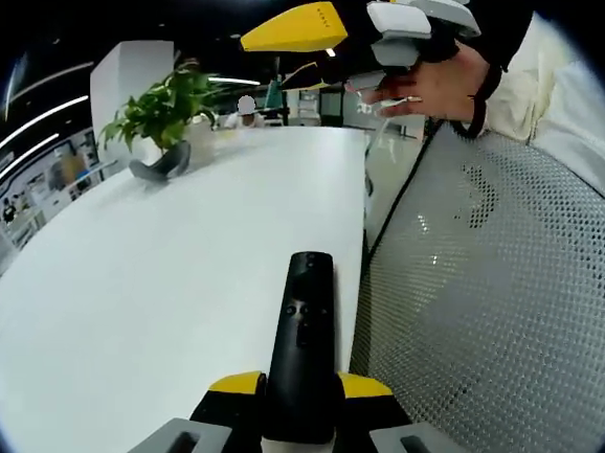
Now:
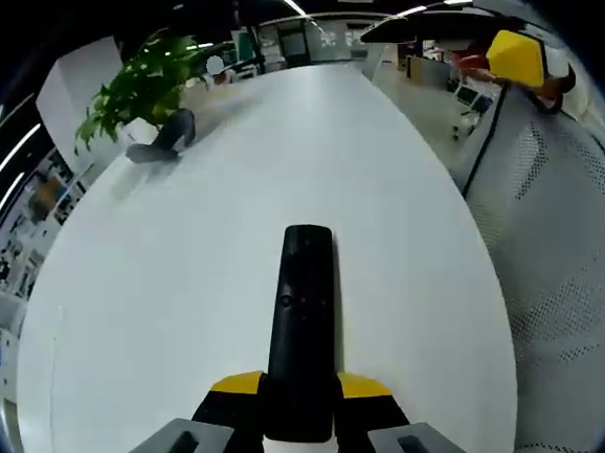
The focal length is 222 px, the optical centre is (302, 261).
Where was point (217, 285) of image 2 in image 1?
[130, 279]
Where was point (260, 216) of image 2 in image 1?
[180, 241]
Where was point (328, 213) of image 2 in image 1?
[222, 249]
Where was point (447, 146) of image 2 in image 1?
[447, 226]
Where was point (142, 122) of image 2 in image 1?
[152, 143]
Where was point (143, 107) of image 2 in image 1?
[155, 129]
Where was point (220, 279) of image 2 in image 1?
[133, 276]
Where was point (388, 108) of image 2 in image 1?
[355, 171]
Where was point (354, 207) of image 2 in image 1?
[244, 248]
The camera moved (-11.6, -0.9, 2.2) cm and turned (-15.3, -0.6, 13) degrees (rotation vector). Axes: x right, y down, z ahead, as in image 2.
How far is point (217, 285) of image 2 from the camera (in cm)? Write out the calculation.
In image 1: (130, 279)
Lens distortion: too large to triangulate
Estimated depth ≈ 17.8 cm
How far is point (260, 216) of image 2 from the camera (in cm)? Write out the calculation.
In image 1: (180, 241)
Lens distortion: too large to triangulate
Estimated depth ≈ 21.4 cm
